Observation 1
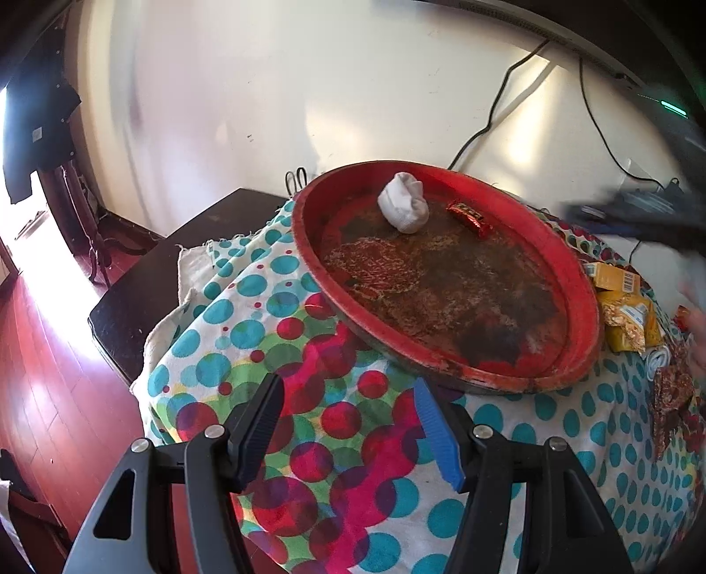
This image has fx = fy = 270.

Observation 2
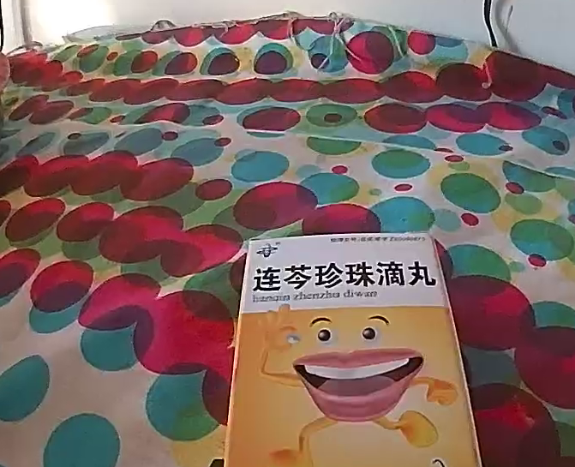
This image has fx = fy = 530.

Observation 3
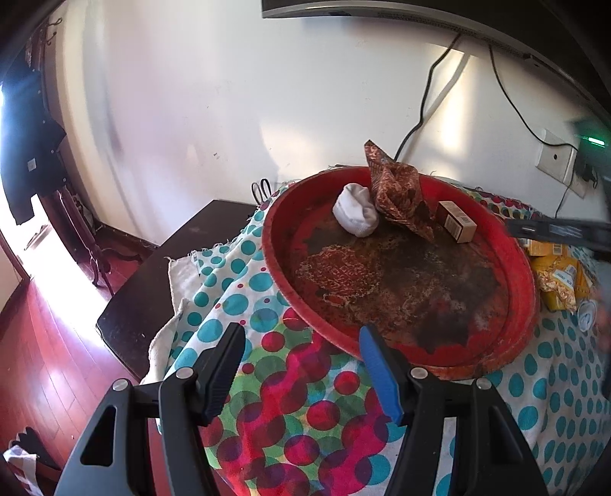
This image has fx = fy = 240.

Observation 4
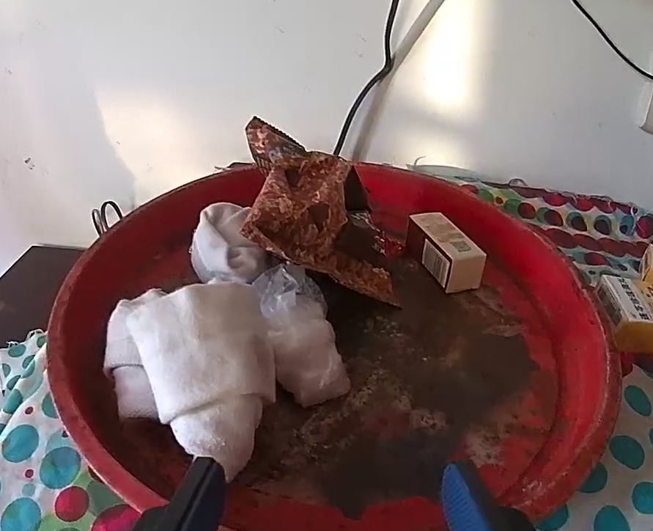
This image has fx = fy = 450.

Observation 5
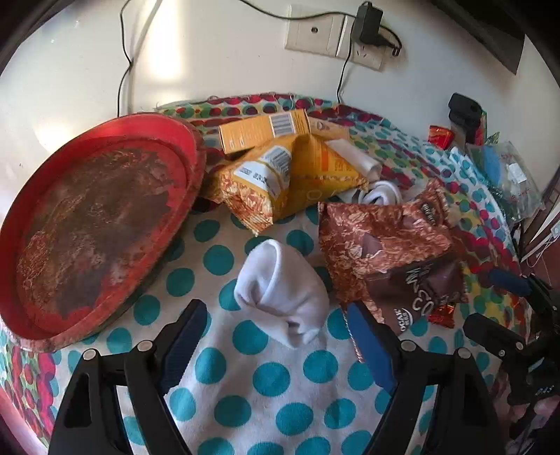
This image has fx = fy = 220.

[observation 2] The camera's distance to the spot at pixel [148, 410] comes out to 13.8 cm.
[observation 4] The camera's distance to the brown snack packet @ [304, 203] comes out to 24.0 cm.
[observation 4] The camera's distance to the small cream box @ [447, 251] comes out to 28.8 cm.
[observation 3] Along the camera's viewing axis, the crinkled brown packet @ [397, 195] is 20.9 cm out.
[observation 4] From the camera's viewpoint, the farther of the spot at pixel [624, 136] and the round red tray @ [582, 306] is the spot at pixel [624, 136].
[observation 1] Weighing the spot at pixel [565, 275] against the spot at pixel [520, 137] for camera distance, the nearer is the spot at pixel [565, 275].
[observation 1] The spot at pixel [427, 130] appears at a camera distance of 36.7 cm.
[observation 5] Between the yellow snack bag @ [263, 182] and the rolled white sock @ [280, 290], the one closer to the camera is the rolled white sock.
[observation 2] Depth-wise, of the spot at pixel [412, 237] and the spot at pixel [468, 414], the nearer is the spot at pixel [468, 414].
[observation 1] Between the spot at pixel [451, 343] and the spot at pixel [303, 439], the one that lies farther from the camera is the spot at pixel [451, 343].
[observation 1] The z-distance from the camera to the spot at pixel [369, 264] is 23.1 cm.
